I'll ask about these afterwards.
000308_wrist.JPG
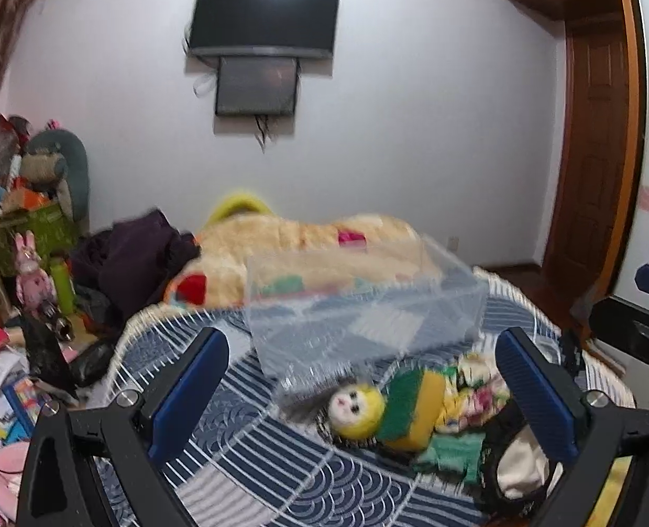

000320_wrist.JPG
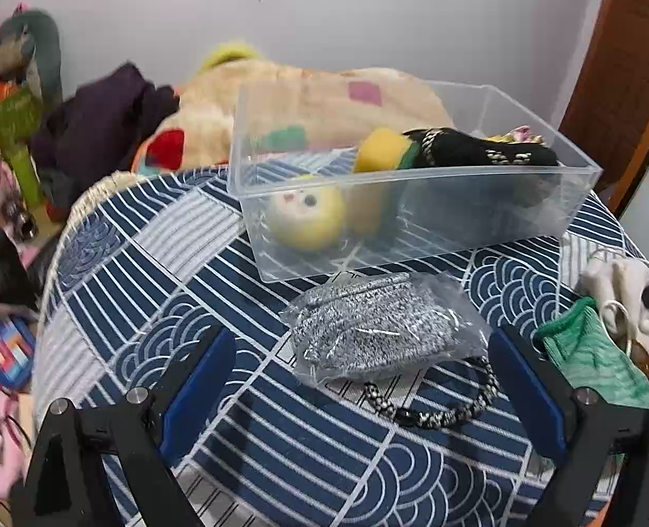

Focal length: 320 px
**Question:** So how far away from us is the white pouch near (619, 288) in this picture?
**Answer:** about 13.9 cm

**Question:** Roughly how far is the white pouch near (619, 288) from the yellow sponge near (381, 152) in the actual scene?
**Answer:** about 17.8 cm

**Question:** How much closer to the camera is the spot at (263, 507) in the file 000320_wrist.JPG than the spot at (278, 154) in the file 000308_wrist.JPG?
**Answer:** 144.6 cm

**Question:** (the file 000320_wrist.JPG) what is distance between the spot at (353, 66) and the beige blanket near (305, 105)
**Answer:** about 135.5 cm

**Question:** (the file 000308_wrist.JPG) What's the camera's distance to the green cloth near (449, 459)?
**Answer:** about 19.5 cm

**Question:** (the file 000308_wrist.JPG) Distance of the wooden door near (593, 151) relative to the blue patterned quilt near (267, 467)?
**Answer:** about 241.6 cm

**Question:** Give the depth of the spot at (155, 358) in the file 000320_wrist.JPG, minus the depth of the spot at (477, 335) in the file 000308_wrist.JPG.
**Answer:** -19.0 cm

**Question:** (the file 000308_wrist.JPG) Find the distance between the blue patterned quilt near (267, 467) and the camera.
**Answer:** about 22.3 cm

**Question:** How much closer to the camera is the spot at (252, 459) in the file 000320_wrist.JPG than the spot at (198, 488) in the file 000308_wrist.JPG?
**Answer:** 6.6 cm

